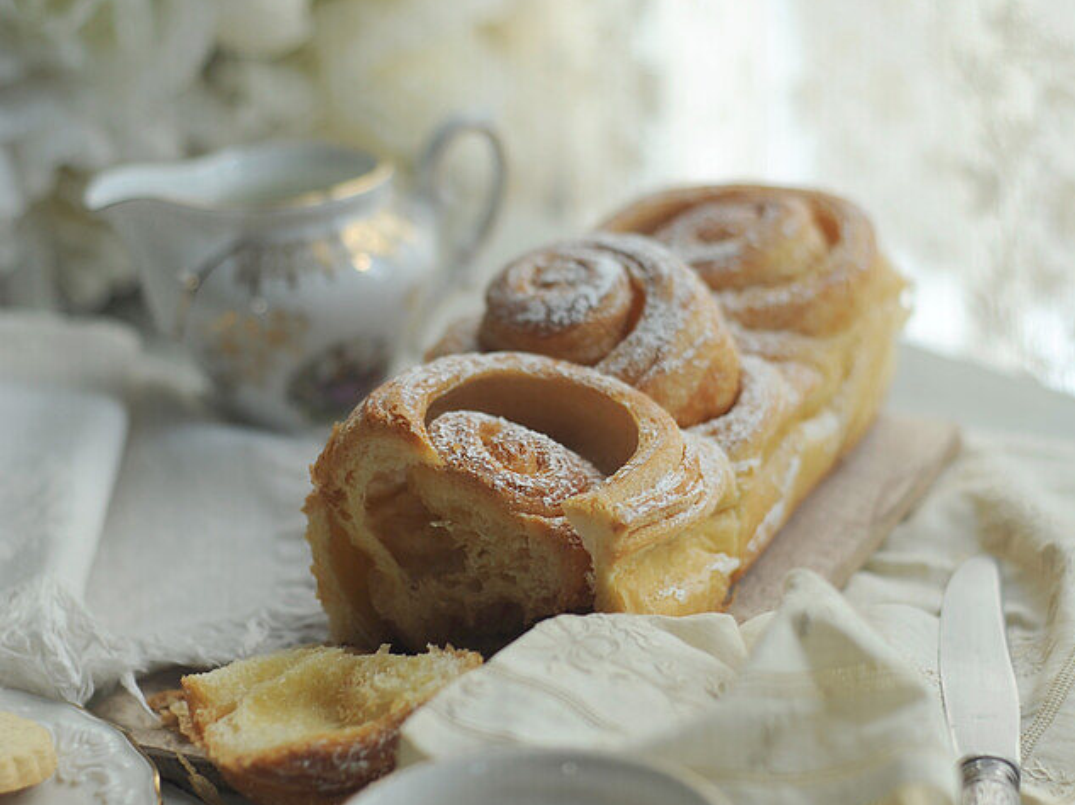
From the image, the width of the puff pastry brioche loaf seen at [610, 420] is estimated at 12 centimetres.
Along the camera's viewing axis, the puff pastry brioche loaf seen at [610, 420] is 72 centimetres out.
